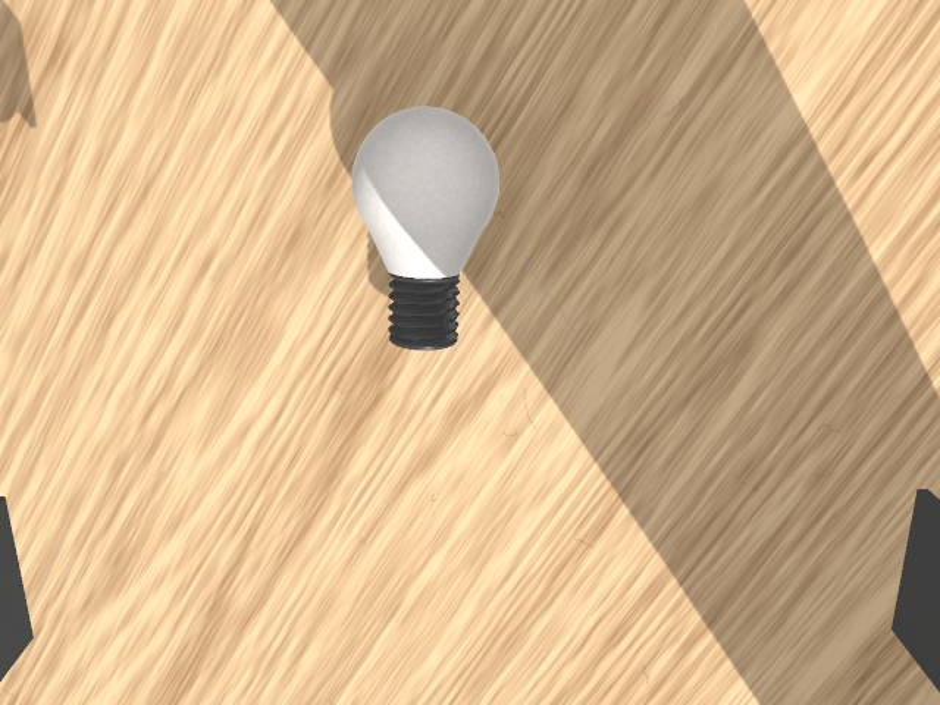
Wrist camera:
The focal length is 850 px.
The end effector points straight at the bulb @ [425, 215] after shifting 0.6 cm to the left and 2.9 cm up.
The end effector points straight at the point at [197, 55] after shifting 5.1 cm to the left and 5.5 cm up.
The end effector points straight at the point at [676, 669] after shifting 5.1 cm to the right and 8.4 cm down.
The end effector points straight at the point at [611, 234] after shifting 3.1 cm to the right and 2.1 cm up.
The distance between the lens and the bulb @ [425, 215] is 14.6 cm.
